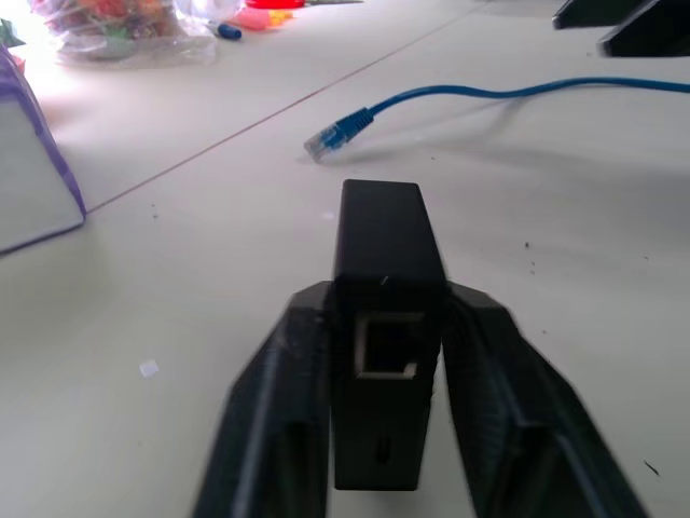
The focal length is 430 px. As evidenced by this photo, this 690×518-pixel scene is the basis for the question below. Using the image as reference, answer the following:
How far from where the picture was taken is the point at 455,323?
0.266 feet

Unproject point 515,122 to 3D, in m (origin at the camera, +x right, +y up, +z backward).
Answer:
(0.102, 0.084, -0.254)

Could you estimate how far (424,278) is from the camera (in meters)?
0.077

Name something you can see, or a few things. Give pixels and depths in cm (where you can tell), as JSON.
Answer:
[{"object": "small black box", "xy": [383, 313], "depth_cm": 7.7}, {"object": "blue Ethernet cable", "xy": [474, 91]}]

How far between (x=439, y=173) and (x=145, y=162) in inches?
6.46

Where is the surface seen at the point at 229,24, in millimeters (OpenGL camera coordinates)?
(-135, 275, -486)

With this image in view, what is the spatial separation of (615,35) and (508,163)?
6.9 cm

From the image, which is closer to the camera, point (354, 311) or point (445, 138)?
point (354, 311)

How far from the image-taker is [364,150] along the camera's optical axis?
0.236 meters

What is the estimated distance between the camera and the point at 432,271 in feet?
0.260

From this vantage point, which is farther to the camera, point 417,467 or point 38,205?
point 38,205

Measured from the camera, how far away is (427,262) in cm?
8.2

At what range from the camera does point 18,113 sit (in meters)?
0.156

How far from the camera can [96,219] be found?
19.8 centimetres

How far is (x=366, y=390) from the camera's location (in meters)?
0.083

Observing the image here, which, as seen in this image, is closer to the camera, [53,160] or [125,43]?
[53,160]

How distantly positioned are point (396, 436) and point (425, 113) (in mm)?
226
